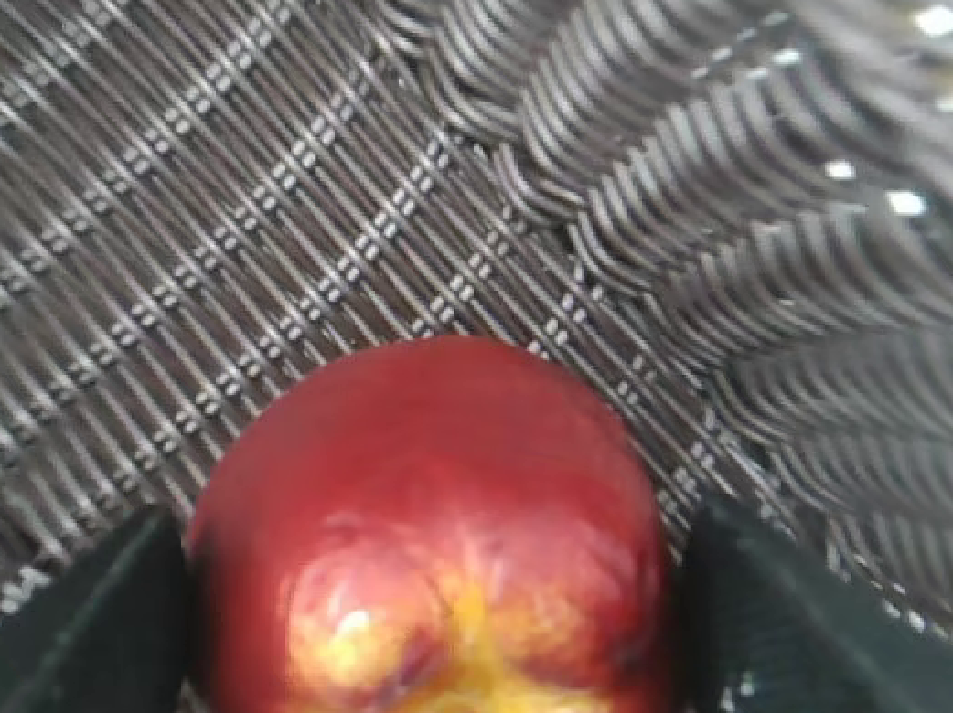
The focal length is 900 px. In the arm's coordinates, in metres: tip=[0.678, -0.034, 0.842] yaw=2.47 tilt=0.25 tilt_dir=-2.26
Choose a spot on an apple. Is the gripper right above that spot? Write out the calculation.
Apple: pixel (434, 613)
Spot straight below the gripper: (439, 577)
Gap right in the image ≈ -0.001 m
Gap up in the image ≈ 0.007 m (as if seen from straight overhead; perspective puts the point's pixel below the landing spot)
Image right, in the arm's axes = (cos(yaw), sin(yaw)) = (cos(2.47), sin(2.47)) = (-0.783, 0.622)
Image up, in the arm's axes = (-sin(yaw), cos(yaw)) = (-0.622, -0.783)
Move = gap right × image right + gap up × image up = -0.001 × (-0.783, 0.622) + 0.007 × (-0.622, -0.783) = (-0.004, -0.006) m
Goal = tip + move = (0.678, -0.034) + (-0.004, -0.006) = (0.674, -0.040) m
Length of the move = √((-0.004)² + (-0.006)²) = 0.007 m
Lined up (within 0.02 m)? 0.007 < 0.02, so yes
